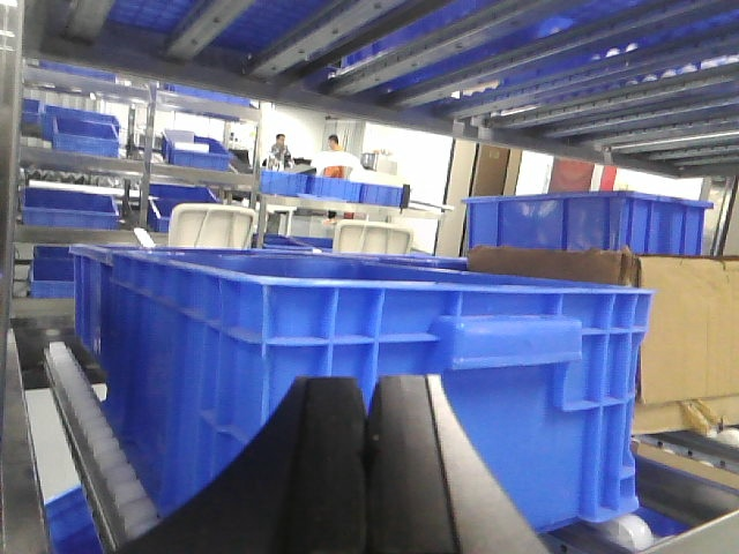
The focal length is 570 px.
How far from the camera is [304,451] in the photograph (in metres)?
0.088

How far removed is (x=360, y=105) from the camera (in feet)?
3.875

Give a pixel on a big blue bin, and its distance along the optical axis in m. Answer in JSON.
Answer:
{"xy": [370, 345], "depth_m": 0.292}

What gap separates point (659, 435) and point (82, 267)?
0.739m

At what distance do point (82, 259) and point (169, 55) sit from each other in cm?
40.7

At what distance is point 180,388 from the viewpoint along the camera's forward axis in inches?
14.18

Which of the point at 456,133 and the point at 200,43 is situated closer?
the point at 200,43

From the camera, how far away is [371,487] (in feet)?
0.263

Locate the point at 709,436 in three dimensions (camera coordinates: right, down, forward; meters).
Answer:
(0.415, 0.218, 0.669)

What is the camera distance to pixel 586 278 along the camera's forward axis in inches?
26.28

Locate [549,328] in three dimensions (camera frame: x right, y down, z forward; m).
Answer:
(0.120, 0.048, 0.353)

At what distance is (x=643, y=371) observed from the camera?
609 mm

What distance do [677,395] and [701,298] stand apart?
114mm

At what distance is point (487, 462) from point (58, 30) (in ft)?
2.833

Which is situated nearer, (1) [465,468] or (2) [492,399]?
(1) [465,468]

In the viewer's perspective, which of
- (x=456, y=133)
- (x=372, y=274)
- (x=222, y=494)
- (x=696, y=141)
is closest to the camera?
(x=222, y=494)

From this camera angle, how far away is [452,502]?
0.250ft

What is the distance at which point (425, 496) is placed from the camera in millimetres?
77
